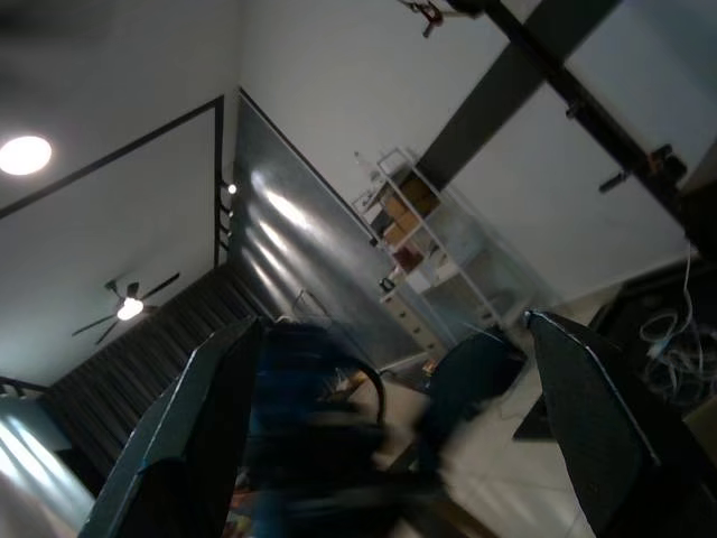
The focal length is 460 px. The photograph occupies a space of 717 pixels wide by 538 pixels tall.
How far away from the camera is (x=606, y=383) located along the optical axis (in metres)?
0.078

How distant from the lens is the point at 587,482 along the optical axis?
8.3 cm

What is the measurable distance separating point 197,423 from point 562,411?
7.0 centimetres

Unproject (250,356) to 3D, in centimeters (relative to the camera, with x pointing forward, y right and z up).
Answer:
(9.4, -2.2, -1.8)

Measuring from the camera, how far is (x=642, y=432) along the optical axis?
6.9 centimetres

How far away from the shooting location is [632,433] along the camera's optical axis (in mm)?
70

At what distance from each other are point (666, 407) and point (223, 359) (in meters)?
0.077

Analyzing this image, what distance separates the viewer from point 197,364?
0.267 ft

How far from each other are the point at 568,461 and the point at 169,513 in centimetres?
7.4

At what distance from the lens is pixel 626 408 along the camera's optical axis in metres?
0.073

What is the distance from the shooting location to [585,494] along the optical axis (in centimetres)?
8.4

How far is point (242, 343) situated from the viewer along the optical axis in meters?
0.093

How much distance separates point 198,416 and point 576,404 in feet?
0.223

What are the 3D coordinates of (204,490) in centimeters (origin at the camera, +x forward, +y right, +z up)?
(7.2, -2.4, -3.4)

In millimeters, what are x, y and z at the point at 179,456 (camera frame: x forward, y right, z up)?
(66, -26, -27)

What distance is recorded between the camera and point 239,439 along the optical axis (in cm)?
8.5

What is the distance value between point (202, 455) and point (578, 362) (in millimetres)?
69
